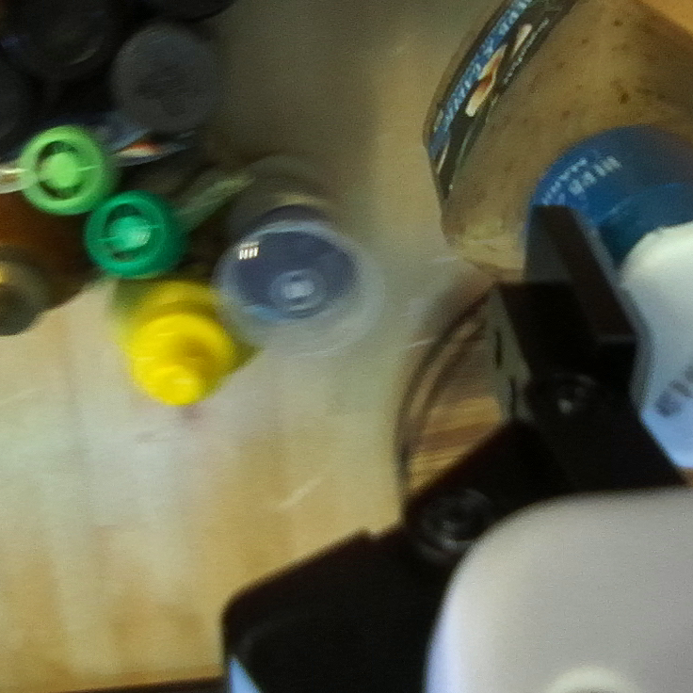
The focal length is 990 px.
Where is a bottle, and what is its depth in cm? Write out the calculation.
Pixel: (182, 348)
Edge pixels: (128, 363), (216, 304)
Apparent size = √((216 − 128)² + (363 − 304)²) = 106 px
Physical size ≈ 4.2 cm
Distance from the camera = focal length × physical size / apparent size = 990 × 4.2 / 106 = 39.2 cm
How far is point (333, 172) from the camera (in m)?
0.512
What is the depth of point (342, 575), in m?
0.100
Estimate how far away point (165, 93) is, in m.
0.380
